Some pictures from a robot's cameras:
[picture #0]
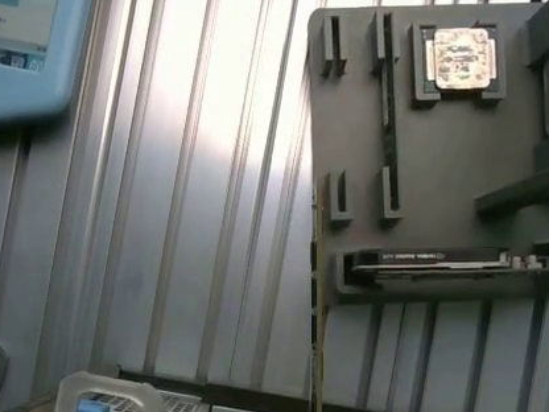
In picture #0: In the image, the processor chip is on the right.
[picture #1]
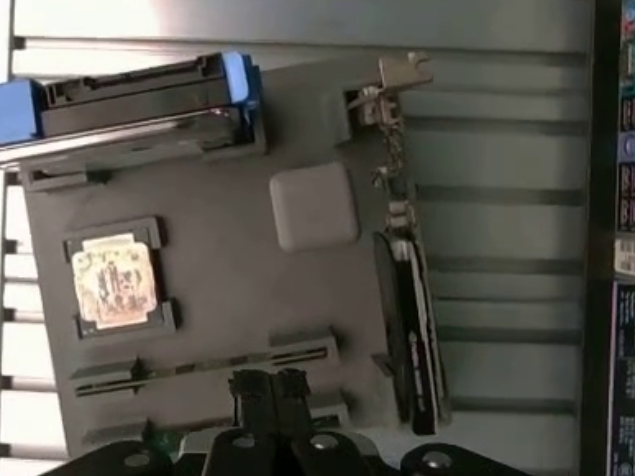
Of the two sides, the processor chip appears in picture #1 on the left.
